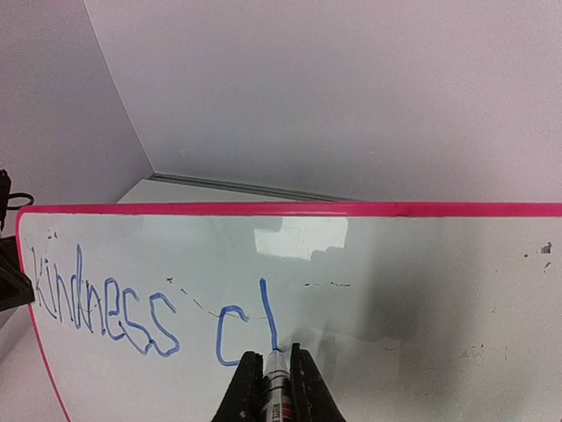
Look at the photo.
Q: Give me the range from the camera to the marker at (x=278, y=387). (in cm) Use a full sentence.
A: Relative to the camera, the marker at (x=278, y=387) sits at a depth of 7.0 centimeters.
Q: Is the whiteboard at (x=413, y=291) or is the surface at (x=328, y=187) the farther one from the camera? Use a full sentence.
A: In terms of distance to the camera, between the whiteboard at (x=413, y=291) and the surface at (x=328, y=187) the larger belongs to the surface at (x=328, y=187).
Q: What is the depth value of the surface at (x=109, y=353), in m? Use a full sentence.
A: Seen from the camera, the surface at (x=109, y=353) lies at a depth of 0.185 meters.
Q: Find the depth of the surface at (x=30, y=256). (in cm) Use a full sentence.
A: Along the camera's viewing axis, the surface at (x=30, y=256) is 20.4 centimeters out.
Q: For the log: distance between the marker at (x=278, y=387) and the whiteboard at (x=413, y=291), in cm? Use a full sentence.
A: The marker at (x=278, y=387) and the whiteboard at (x=413, y=291) are 8.3 centimeters apart.
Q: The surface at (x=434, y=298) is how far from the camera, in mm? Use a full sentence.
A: From the lens, the surface at (x=434, y=298) is about 121 millimeters away.
